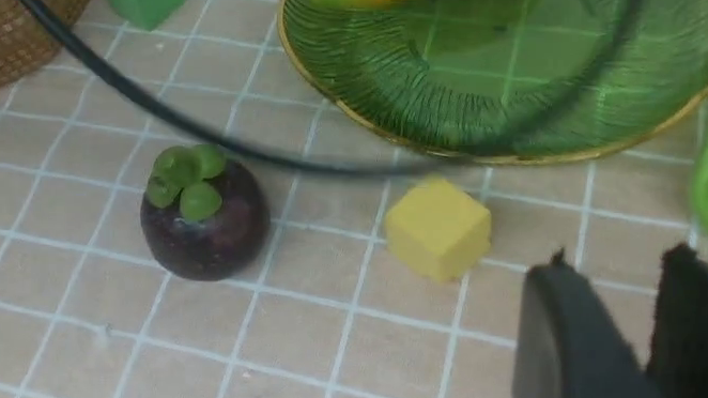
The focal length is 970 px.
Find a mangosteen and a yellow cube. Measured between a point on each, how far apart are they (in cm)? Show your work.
Mangosteen: at (206, 216), depth ≈ 45.3 cm
Yellow cube: at (435, 219), depth ≈ 44.8 cm
Gap in the image plane ≈ 10.6 cm
Depth gap = 45.3 - 44.8 = 0.5 cm
Distance = sqrt(gap in the image plane^2 + depth gap^2) = sqrt(10.6^2 + 0.5^2) = 10.6 cm
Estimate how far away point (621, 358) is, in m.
0.09
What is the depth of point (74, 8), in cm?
62.0
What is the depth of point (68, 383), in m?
0.47
